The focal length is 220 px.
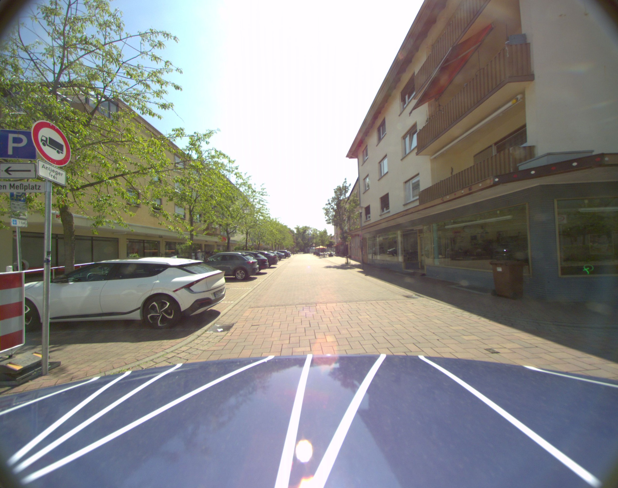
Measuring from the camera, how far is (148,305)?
482cm

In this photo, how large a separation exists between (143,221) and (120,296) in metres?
17.0

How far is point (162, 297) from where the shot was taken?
4.59m

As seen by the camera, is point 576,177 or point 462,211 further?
point 462,211

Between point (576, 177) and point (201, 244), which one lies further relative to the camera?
point (201, 244)

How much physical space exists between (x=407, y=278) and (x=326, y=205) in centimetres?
1436

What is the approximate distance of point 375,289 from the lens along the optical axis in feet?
29.6

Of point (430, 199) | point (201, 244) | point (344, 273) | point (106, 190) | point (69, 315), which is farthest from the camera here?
point (201, 244)

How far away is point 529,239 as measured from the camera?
6.14 meters

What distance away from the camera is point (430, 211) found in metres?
8.62

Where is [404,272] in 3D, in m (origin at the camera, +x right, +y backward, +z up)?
(5.91, -13.57, -1.64)

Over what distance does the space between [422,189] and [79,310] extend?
1341cm

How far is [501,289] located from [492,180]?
10.7 ft

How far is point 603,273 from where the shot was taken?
6445mm

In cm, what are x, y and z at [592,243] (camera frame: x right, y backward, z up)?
(1153, -886, 13)

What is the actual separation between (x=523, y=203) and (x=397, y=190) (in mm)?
8305

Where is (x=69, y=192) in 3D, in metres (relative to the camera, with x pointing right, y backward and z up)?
(-6.29, -5.68, 1.42)

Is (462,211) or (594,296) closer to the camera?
(594,296)

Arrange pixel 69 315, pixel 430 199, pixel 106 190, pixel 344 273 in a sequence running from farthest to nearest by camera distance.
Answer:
pixel 344 273
pixel 430 199
pixel 106 190
pixel 69 315

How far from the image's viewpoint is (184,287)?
4.98 metres

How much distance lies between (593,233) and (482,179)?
21.2 feet

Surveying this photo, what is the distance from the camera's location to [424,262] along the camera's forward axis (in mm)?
13668

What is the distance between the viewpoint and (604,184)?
557 centimetres
